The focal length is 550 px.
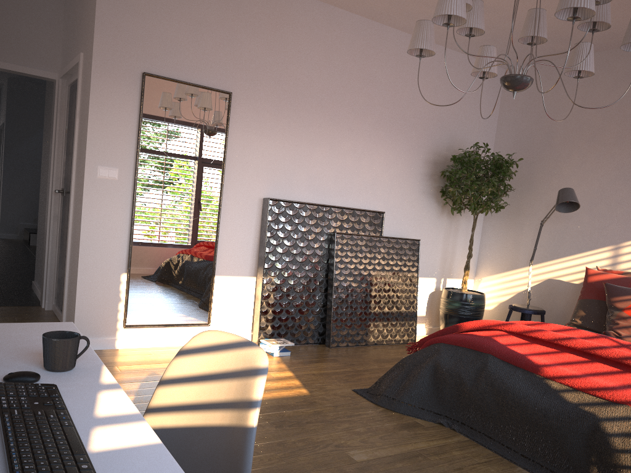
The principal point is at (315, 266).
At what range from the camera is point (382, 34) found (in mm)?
4939

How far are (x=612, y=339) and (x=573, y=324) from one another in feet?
3.65

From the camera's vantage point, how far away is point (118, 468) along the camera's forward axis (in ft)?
2.81

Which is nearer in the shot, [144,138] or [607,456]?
[607,456]

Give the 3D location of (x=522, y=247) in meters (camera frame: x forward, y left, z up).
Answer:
(5.61, -2.13, 0.19)

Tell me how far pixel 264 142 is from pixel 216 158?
449 millimetres

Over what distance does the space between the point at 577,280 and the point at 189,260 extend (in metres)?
3.54

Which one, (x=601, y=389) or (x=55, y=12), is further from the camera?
(x=55, y=12)

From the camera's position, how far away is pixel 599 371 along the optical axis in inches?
112

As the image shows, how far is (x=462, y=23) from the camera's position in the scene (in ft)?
8.55

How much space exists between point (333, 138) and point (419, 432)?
8.94 feet

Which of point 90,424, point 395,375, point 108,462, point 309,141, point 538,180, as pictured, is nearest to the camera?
point 108,462

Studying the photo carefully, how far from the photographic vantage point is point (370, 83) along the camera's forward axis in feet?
16.2

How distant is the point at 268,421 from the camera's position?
302 centimetres

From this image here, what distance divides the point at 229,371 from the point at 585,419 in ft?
6.72

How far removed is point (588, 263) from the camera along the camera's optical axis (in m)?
5.02

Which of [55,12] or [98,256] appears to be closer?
[98,256]

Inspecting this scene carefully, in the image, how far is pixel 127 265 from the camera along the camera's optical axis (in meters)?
4.01

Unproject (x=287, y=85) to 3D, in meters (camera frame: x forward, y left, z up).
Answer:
(4.50, 0.23, 1.50)

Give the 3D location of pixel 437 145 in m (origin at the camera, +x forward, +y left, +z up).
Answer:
(5.51, -1.23, 1.22)

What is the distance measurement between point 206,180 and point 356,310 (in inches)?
69.5

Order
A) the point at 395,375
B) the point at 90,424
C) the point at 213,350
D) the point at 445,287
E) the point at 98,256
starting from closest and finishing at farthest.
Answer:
the point at 90,424 → the point at 213,350 → the point at 395,375 → the point at 98,256 → the point at 445,287

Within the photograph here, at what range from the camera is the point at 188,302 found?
4.30m
